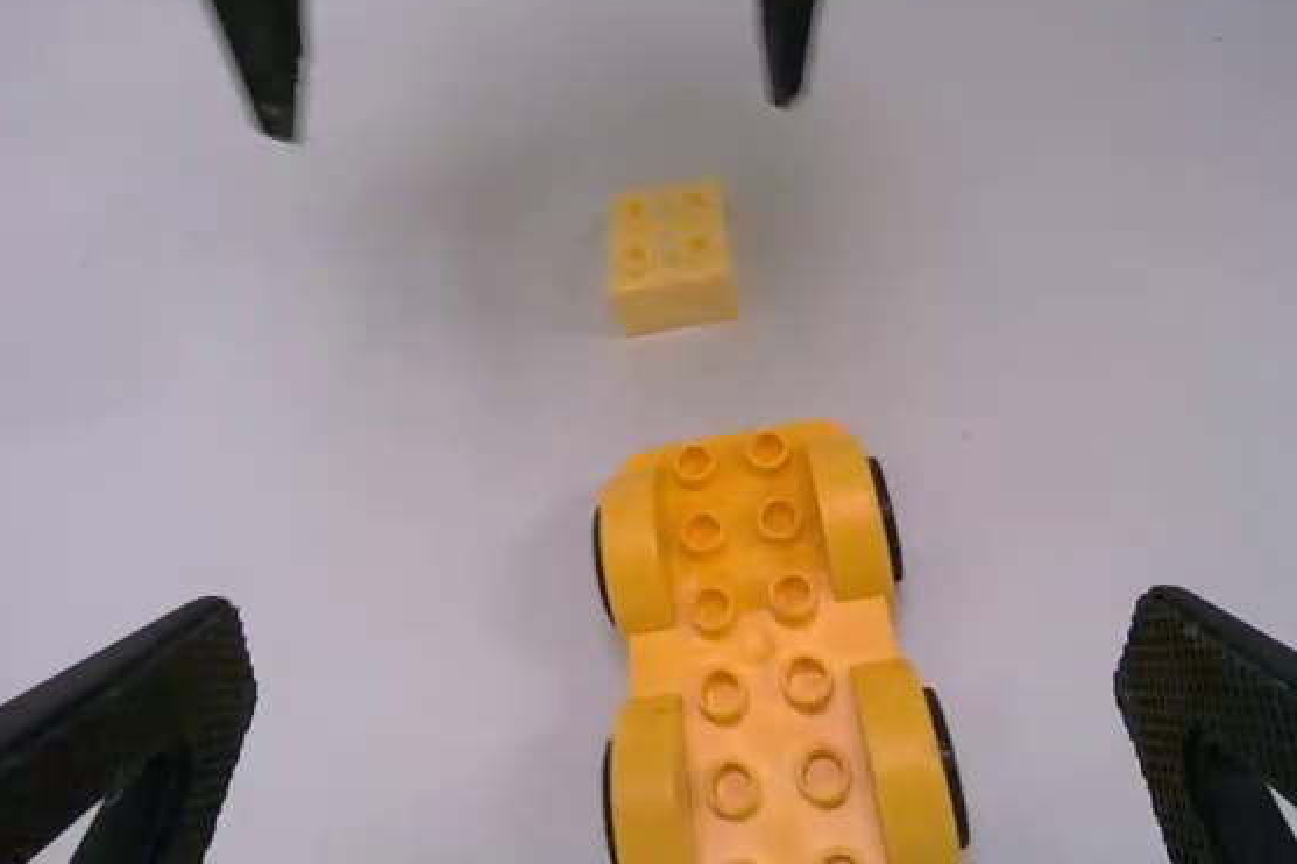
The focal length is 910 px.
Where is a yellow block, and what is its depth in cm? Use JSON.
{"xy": [806, 741], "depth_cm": 16.0}
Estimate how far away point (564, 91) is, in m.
0.32
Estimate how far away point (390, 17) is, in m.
0.37
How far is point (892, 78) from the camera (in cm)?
29.2
